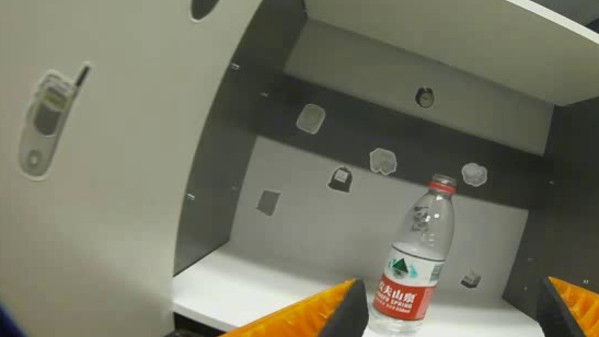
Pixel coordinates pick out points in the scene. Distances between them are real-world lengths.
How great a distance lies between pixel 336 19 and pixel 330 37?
49mm

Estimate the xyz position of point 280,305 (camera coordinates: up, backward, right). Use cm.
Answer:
(-19.8, -42.9, -4.1)

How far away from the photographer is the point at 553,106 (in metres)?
0.529

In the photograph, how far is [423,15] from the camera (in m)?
0.417

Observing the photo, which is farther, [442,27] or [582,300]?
[442,27]

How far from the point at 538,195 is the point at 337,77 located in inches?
17.49

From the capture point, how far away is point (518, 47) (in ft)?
1.252

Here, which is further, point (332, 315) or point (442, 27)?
point (442, 27)

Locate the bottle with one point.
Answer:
(415, 257)

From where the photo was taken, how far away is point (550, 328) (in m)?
0.104

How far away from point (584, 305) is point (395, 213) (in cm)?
50.7

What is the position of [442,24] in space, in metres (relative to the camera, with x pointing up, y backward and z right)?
(0.228, -0.416, 0.187)

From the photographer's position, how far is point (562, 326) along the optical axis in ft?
0.298

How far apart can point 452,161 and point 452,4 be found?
32.2cm

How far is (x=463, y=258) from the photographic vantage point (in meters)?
0.583

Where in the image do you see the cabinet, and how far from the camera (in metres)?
(468, 23), 0.382 metres

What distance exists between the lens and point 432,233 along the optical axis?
0.362 meters

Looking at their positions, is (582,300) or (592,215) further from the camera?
(592,215)

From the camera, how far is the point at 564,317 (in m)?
0.091
